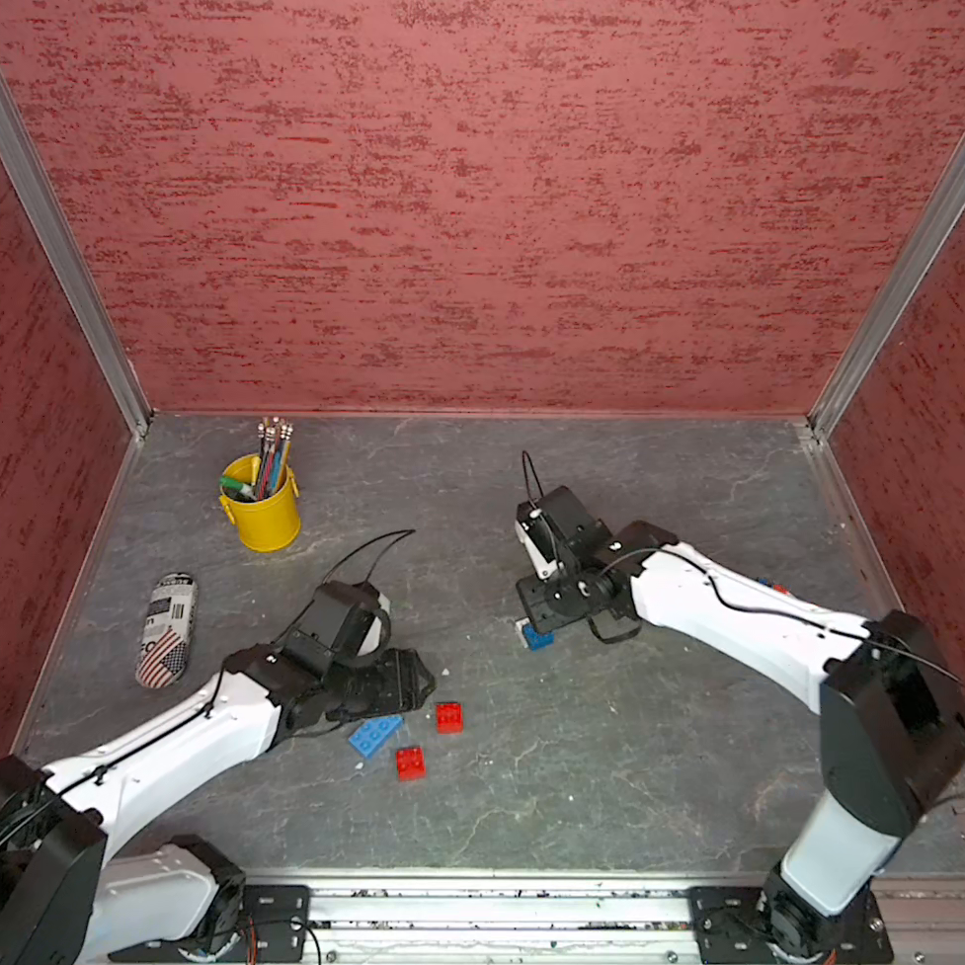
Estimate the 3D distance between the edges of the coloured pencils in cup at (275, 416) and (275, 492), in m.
0.11
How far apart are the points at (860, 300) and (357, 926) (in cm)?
109.3
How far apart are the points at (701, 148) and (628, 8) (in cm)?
19.6
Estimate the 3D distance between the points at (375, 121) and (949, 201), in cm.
75.9
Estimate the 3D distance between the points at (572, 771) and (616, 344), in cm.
64.9
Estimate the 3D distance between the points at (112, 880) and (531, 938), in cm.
44.2
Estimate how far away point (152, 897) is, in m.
0.56
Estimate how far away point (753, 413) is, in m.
1.26
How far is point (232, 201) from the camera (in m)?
0.96
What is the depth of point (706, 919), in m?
0.76
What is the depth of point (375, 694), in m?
0.76
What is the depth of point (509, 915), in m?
0.77
